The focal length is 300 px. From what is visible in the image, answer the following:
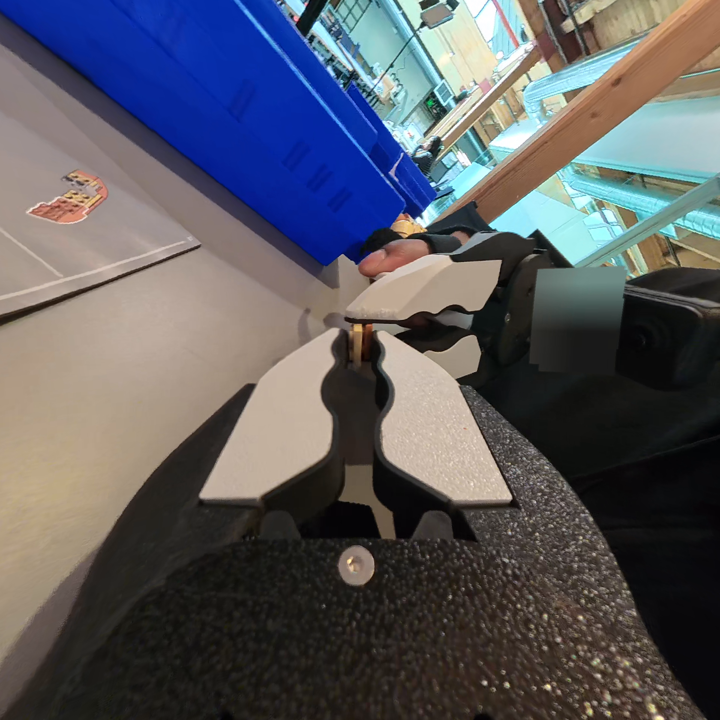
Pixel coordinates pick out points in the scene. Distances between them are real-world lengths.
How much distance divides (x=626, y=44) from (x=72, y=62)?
4.50 m

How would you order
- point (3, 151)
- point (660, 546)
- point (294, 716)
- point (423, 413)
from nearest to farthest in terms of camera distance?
1. point (294, 716)
2. point (423, 413)
3. point (3, 151)
4. point (660, 546)

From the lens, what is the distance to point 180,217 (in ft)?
0.66

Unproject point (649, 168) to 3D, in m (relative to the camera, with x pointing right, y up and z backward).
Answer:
(2.768, 1.828, -2.890)

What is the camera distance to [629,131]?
3.48 meters

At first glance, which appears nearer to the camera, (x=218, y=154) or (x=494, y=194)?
(x=218, y=154)

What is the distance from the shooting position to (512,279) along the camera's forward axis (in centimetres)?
17.2

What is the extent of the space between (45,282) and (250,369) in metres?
0.09

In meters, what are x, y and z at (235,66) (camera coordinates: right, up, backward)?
(-0.080, 0.188, -0.193)

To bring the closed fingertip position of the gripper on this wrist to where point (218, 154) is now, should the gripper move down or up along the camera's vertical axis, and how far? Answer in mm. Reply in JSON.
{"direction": "up", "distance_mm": 149}

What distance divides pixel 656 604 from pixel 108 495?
26.2cm

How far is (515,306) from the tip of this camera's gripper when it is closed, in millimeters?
103

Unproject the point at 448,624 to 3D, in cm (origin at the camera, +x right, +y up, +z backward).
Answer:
(1.3, -3.8, -4.3)

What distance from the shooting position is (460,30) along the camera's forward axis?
16.294 feet

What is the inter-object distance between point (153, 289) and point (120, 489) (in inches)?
3.94

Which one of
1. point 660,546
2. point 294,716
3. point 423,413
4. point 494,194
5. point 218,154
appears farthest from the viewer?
point 494,194

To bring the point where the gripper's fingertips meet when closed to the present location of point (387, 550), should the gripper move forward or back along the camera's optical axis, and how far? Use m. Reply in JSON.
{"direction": "back", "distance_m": 0.092}

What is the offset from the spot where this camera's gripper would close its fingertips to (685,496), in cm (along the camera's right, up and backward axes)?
(18.8, -9.0, -3.1)

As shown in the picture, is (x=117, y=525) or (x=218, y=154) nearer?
(x=117, y=525)

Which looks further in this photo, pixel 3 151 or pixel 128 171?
pixel 128 171

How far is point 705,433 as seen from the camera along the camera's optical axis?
183mm

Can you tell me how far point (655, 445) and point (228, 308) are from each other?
0.29 metres

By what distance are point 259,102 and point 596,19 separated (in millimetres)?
6418

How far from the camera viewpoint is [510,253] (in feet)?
0.54

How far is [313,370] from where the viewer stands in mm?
99

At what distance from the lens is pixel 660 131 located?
3091 millimetres

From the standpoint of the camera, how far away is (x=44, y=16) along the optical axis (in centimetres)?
17.6
